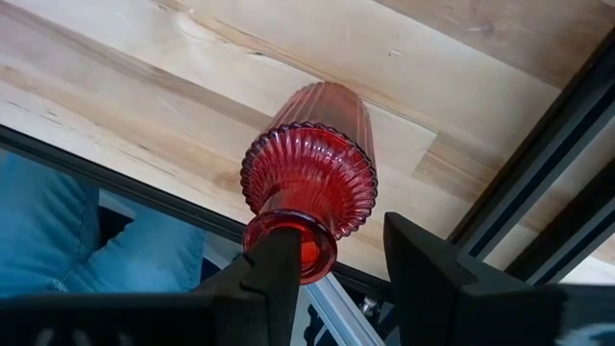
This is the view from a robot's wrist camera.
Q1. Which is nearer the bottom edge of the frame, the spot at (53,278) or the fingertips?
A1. the spot at (53,278)

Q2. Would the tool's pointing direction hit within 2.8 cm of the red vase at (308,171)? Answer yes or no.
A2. yes

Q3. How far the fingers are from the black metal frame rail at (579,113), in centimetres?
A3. 16.2

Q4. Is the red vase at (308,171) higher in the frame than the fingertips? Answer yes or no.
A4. yes

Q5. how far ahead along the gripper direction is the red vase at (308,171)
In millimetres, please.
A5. 21

